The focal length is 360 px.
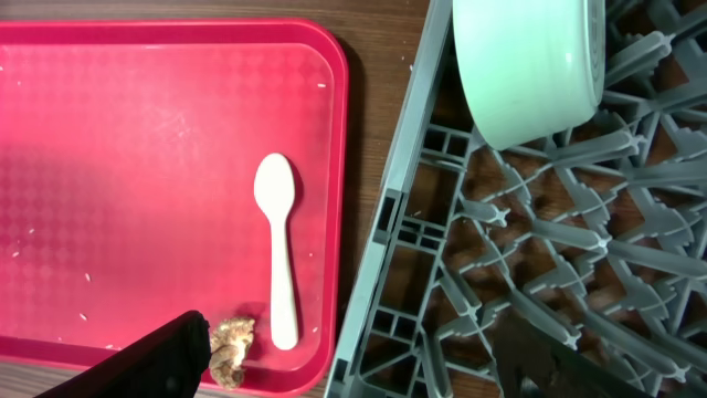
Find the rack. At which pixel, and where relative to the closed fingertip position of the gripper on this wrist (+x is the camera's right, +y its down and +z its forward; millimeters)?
[442, 278], offset (70, 26, 175)

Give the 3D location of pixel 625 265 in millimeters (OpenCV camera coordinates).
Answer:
(196, 48, 252)

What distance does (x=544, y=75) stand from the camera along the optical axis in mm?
155

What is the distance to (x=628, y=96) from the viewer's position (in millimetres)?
250

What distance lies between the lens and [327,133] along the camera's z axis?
29.1 cm

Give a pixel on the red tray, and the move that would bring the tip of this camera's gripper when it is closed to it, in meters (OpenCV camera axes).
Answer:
(134, 133), offset (-0.188, -0.091, 0.216)

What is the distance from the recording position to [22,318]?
0.326 m

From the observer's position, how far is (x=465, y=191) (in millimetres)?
277

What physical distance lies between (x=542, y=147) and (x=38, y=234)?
434 mm

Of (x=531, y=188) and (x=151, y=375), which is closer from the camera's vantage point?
(x=151, y=375)

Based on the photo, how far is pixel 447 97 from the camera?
27.5cm

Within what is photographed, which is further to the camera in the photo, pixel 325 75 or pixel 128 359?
pixel 325 75

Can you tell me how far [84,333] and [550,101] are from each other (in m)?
0.401

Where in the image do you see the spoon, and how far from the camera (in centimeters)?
[277, 254], 29.2 centimeters

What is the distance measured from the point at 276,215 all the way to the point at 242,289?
70mm

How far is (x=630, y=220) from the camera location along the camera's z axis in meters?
0.259

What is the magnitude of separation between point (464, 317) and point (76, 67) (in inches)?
15.45

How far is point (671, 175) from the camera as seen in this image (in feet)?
0.697

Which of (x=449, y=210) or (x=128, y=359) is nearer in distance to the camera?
(x=128, y=359)

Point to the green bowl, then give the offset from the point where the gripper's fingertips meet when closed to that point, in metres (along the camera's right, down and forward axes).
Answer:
[530,66], offset (0.079, -0.092, 0.060)

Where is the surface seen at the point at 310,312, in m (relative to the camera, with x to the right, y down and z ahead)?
(-0.032, 0.094, 0.293)
